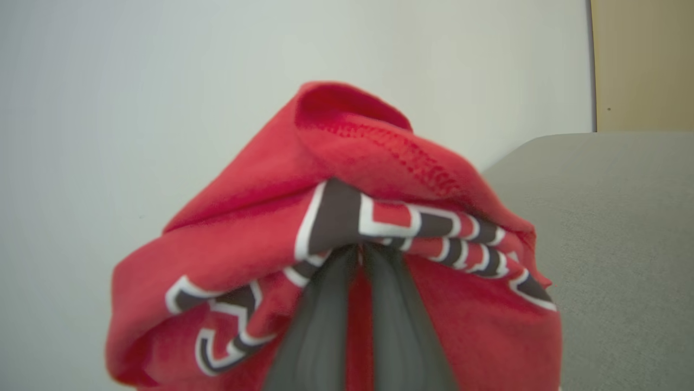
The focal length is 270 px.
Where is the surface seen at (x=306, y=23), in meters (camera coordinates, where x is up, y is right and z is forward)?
(0.282, -0.069, 0.443)

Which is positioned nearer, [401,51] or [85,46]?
[85,46]

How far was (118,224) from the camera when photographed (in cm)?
35.7

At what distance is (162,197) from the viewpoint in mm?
377

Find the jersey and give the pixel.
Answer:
[347, 163]

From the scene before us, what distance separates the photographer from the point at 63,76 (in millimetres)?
309

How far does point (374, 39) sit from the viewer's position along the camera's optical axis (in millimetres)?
499

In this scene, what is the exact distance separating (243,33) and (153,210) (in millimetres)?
296

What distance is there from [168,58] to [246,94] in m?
0.112

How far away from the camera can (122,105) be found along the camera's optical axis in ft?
1.150

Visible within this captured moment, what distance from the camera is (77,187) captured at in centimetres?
33.5

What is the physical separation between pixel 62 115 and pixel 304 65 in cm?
33.5

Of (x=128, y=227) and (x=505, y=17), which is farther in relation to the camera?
(x=505, y=17)

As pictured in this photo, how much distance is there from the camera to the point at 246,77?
16.42 inches

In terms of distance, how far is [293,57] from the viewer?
441 millimetres

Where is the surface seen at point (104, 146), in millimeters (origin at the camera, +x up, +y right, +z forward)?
(60, -324, 345)

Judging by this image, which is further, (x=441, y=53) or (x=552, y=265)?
(x=441, y=53)

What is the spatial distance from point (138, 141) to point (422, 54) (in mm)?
529
